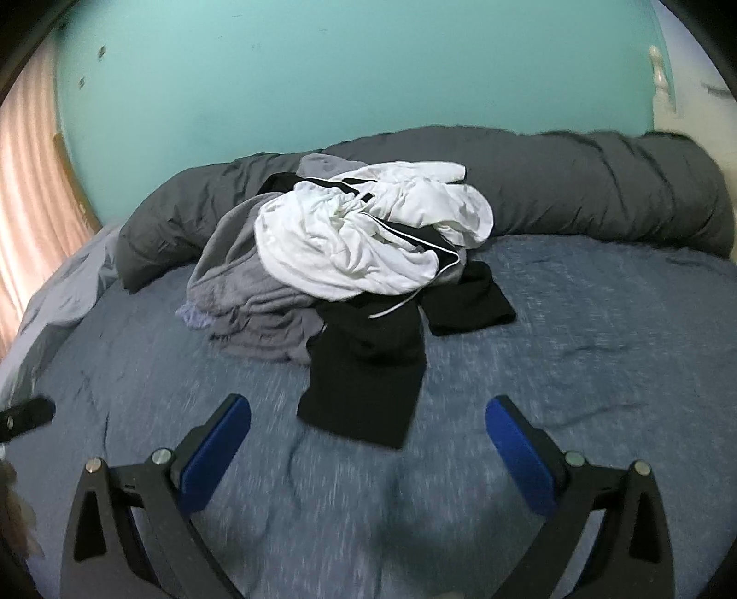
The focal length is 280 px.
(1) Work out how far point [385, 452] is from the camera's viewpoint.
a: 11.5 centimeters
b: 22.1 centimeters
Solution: b
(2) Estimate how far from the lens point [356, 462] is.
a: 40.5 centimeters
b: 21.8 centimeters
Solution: b
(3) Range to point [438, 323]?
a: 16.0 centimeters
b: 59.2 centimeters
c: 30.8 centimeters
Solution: c
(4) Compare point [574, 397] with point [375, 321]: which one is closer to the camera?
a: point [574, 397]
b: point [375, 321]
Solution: a
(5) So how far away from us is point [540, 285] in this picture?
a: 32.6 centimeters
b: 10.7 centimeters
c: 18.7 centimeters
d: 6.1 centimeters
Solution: a
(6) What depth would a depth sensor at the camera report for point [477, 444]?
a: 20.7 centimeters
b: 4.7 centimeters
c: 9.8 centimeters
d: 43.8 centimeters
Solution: a
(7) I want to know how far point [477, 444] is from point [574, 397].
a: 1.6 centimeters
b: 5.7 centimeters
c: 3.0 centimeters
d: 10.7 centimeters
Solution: d
